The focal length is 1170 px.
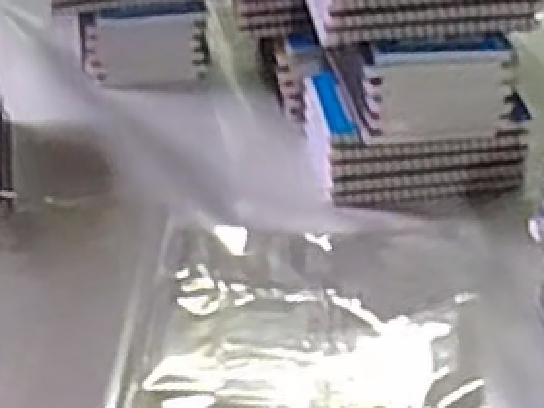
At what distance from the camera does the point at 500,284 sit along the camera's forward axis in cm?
69.7

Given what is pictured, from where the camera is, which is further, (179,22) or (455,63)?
(179,22)

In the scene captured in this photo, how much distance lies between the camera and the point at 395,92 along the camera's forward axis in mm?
714

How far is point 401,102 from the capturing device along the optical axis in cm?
71.8

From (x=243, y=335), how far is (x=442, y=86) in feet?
0.64

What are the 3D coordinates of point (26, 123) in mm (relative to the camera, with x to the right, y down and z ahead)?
(-181, -59, 853)

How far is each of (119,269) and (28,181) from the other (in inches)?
4.86

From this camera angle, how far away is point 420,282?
692 millimetres

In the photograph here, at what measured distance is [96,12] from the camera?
2.882ft

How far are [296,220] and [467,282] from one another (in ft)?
0.40

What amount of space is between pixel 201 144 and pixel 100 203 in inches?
3.99

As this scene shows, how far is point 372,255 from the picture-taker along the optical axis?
0.72 metres

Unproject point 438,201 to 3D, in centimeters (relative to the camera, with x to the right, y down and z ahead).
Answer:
(10.7, -0.2, 76.7)

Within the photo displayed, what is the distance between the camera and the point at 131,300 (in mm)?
675

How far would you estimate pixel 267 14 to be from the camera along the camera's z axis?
825 mm

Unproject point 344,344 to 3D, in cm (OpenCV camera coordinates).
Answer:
(4.0, 7.8, 65.3)

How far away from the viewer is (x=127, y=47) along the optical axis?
2.890ft

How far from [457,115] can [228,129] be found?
190 mm

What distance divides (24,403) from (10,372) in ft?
0.10
